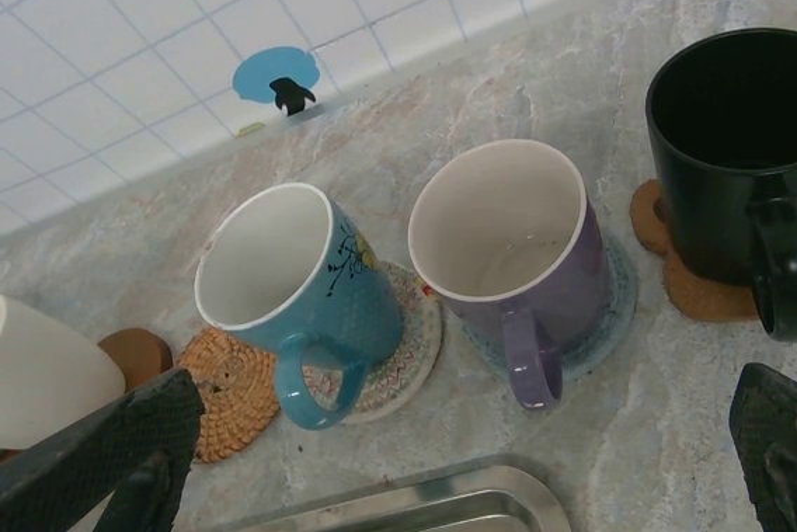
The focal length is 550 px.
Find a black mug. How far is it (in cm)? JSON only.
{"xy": [752, 148], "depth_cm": 29.2}
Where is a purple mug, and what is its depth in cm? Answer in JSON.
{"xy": [512, 244], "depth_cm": 32.7}
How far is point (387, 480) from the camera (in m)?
0.29
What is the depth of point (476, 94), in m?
0.45
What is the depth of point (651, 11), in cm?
42.5
